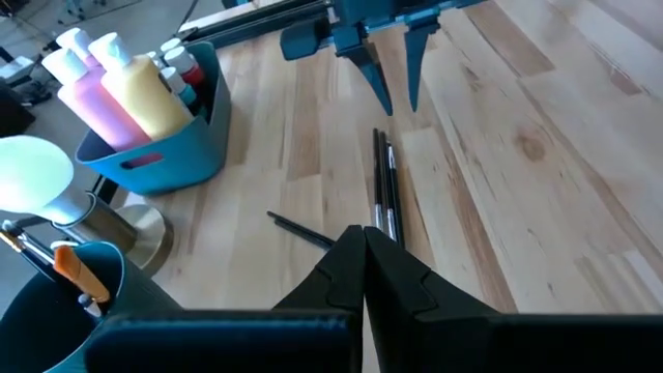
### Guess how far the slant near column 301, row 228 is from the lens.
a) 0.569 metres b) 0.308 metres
b)

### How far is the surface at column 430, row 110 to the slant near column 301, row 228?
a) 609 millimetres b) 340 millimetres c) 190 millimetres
c)

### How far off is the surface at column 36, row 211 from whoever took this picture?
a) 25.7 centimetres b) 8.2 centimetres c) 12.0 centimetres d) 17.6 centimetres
a)

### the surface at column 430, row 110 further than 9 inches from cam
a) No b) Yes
b)

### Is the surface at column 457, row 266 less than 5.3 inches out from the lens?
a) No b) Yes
a)

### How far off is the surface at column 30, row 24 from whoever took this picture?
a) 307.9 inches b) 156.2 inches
b)

